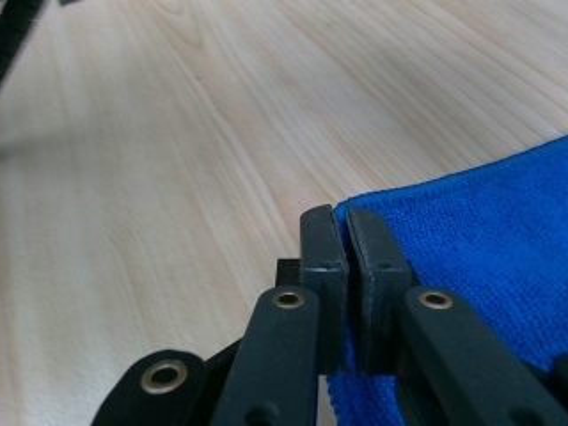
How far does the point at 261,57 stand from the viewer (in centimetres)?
21.2

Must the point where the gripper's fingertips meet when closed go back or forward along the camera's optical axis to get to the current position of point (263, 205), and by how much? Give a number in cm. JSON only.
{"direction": "forward", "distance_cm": 5.0}

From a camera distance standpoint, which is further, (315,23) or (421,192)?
(315,23)

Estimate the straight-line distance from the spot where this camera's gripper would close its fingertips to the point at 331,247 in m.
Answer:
0.027

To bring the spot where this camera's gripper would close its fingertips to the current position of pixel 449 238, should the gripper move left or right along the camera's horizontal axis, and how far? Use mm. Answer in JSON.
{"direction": "right", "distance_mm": 44}

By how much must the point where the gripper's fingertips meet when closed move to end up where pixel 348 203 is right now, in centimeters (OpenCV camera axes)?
(1.1, -1.0, 4.0)

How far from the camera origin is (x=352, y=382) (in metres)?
0.097

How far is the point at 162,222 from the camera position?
0.538ft

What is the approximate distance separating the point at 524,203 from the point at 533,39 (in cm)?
11.0

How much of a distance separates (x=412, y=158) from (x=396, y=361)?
0.108 meters

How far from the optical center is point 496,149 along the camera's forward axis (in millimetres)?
159

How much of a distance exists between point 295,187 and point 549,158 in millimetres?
105

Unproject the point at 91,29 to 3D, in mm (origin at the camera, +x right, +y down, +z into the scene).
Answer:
(-122, -117, 250)

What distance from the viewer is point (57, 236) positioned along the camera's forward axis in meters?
0.168

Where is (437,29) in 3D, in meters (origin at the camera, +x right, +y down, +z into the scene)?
(0.084, -0.101, 0.205)

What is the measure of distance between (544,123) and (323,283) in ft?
0.482

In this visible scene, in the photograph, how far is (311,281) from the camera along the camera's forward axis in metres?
0.077

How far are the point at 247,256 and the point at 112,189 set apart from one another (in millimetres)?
74

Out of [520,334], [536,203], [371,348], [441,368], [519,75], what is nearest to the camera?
[441,368]

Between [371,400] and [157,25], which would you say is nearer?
[371,400]

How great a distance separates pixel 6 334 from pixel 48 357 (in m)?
0.022

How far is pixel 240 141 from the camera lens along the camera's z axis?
182 millimetres

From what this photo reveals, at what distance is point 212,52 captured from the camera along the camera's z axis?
22.1 cm

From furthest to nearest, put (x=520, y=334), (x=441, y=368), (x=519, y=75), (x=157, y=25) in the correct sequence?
1. (x=157, y=25)
2. (x=519, y=75)
3. (x=520, y=334)
4. (x=441, y=368)

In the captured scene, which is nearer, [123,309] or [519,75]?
[123,309]

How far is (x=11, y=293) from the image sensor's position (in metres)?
0.157

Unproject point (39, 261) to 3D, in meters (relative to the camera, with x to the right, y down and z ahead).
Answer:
(-0.100, 0.020, 0.163)
